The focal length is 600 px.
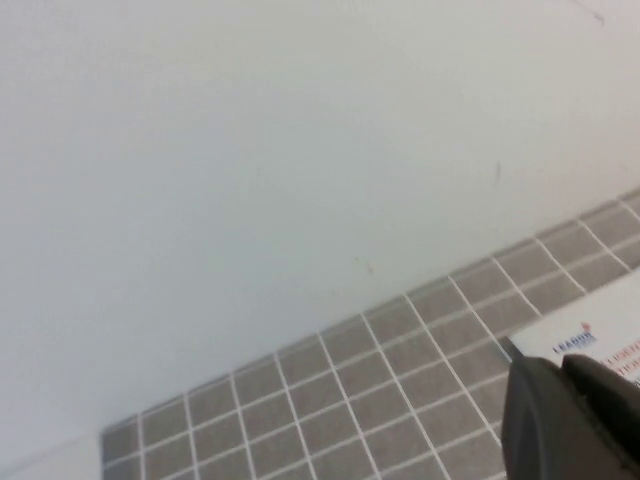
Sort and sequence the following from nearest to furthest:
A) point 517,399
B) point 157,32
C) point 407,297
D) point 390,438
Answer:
point 517,399 < point 157,32 < point 390,438 < point 407,297

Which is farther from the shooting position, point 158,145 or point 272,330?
point 272,330

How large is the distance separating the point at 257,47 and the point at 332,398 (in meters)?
0.319

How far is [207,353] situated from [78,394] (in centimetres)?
12.1

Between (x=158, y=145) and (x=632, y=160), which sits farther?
(x=632, y=160)

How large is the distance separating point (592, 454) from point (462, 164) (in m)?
0.488

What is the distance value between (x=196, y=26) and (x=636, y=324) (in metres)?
0.435

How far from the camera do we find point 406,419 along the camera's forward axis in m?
0.521

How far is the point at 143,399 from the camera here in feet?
1.941

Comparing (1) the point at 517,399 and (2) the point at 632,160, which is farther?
(2) the point at 632,160

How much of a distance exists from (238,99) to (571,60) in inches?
11.25

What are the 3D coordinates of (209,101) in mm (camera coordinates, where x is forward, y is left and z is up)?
(426, 75, 103)

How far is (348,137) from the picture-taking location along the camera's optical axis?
489 millimetres

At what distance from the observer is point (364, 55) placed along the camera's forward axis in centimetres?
44.5

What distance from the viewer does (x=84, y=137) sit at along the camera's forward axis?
0.413m

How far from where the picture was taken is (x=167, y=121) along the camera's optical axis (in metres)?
0.425

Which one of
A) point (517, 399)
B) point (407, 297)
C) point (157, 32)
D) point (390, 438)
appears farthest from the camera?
point (407, 297)

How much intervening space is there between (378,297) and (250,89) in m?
0.267

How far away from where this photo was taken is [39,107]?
39.1 centimetres

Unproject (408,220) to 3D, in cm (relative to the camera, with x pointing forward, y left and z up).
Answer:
(56.4, -8.6, 2.6)

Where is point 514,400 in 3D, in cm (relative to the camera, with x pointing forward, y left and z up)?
(10.9, -3.5, -2.7)

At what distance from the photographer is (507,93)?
0.512m

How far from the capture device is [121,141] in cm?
42.4
